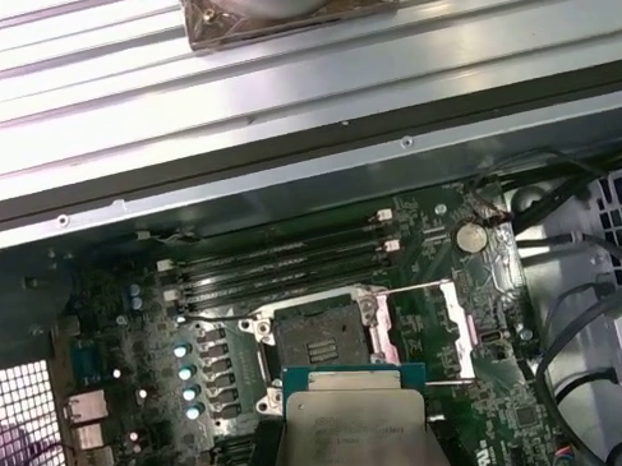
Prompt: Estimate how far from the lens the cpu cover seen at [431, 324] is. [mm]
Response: The depth is 334 mm.

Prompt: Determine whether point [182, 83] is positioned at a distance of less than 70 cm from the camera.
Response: Yep

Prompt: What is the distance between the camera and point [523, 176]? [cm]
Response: Roughly 35.4 cm from the viewpoint.

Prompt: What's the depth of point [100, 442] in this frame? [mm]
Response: Approximately 310 mm.

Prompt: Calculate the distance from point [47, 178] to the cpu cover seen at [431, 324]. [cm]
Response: roughly 29.8 cm

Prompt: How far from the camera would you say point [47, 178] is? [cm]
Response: That's 38.1 cm.

